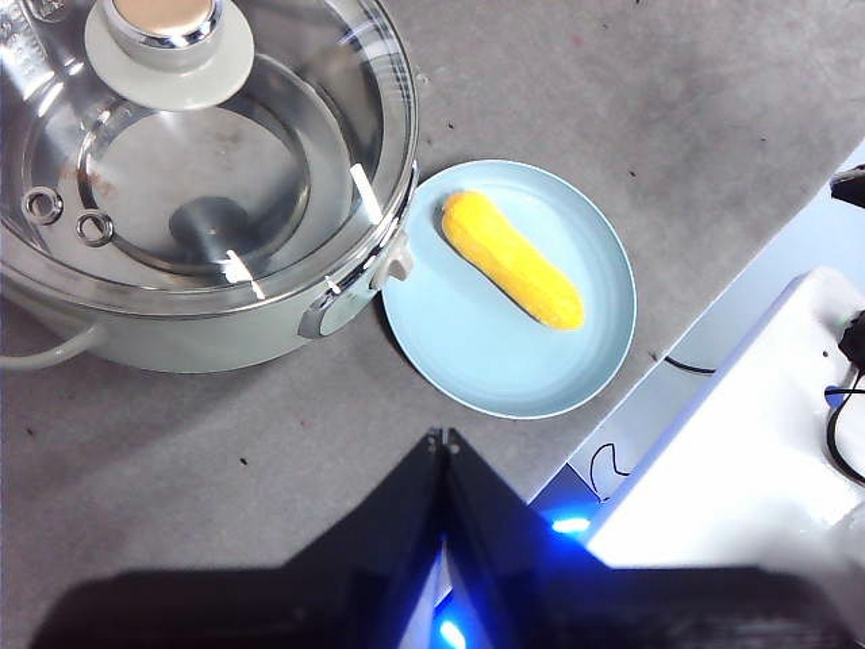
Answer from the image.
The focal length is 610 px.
If the corn is handed over to where the lid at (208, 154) sits, which way does it travel in the image, left or right?
[A] right
[B] left
=> [B] left
Suppose the picture is reflected across a vertical line. Would the corn then sit to the right or left of the lid?
[A] right
[B] left
=> [B] left
